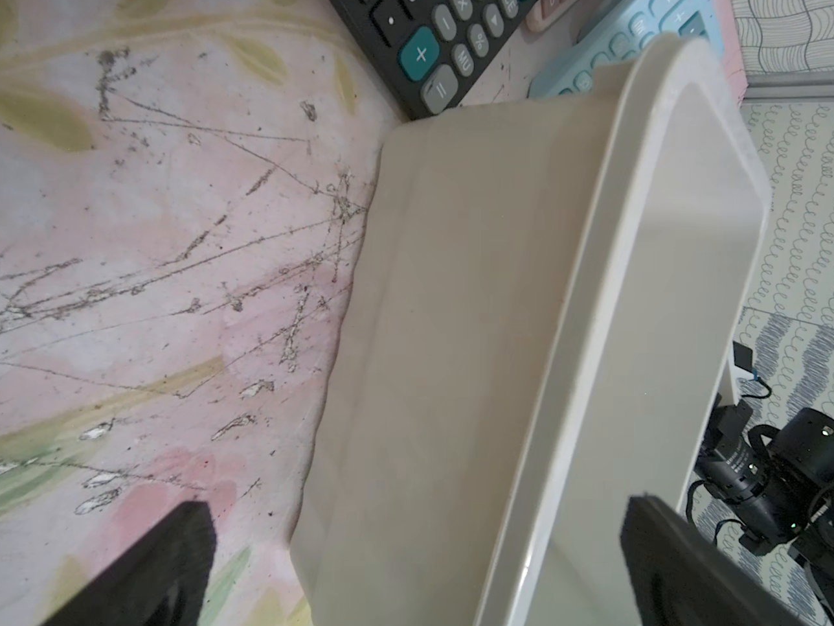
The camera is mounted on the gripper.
Q1. How far away from the viewer does the light blue calculator @ (670, 2) sit? Measure in cm.
A1. 27.0

Q2. From the camera's perspective on the wrist, up or down to point at the light blue calculator @ (670, 2)?
A2. up

Q3. Am I to the right of the light blue calculator @ (670, 2), meaning I should slide left? Yes or no?
A3. No

